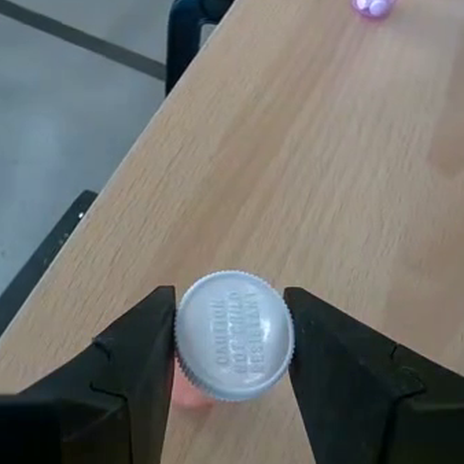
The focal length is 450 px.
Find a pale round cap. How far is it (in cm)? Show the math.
Location: (235, 330)
Opposite edges: (234, 271), (234, 400)
Apparent size = 400 - 271 = 129 px
True size ≈ 2.6 cm
Depth = focal length * true size / apparent size = 450 * 2.6 / 129 = 9.1 cm
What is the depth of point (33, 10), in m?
1.574
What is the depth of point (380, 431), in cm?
6.3
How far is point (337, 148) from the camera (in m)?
0.186
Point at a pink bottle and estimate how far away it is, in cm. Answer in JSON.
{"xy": [365, 3], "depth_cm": 22.3}
